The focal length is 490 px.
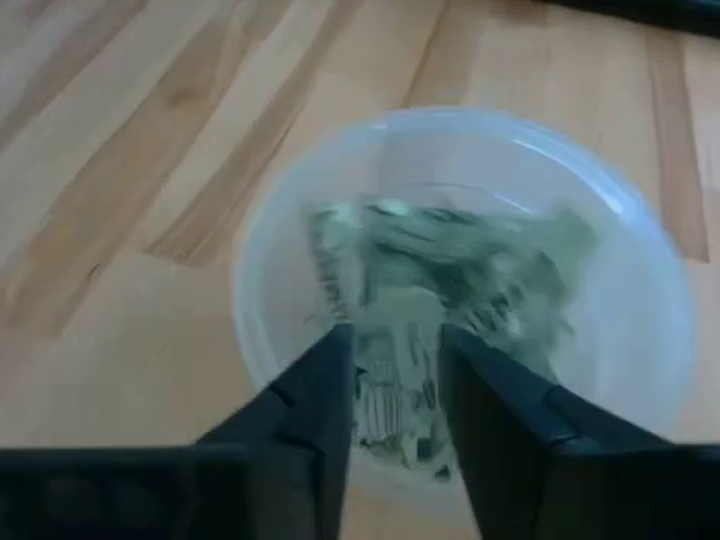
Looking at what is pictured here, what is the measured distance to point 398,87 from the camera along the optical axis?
286mm

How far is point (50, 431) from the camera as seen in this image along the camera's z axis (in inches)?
6.84

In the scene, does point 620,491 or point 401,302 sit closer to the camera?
point 620,491

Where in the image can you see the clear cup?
[633, 302]

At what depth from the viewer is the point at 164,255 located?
0.216 metres

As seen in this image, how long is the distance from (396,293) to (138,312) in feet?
0.385

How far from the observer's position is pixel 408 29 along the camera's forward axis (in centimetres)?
31.9

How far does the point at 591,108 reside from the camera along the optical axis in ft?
0.940

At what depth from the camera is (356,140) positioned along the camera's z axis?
0.146 m

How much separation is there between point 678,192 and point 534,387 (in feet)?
0.776

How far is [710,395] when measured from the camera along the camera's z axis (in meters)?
0.196

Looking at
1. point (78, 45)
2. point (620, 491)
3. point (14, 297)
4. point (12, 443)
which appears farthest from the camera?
point (78, 45)

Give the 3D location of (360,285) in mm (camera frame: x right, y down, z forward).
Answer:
(0, 4, 142)

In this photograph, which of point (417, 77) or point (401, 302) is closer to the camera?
point (401, 302)

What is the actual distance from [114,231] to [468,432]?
19.4 centimetres

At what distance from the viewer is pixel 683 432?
0.187 m

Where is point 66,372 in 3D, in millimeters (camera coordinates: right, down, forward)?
(-112, 39, 185)
